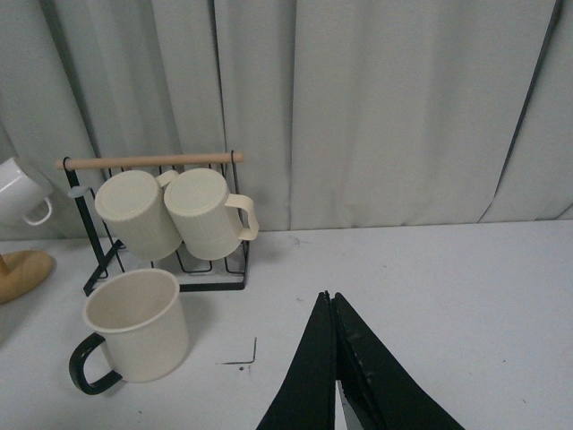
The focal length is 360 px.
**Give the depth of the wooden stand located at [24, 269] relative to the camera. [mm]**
540

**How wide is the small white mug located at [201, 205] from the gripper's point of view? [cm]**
8.5

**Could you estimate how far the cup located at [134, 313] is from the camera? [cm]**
41.7

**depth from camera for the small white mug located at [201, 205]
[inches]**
15.9

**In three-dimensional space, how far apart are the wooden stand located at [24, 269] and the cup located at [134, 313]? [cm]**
25.7

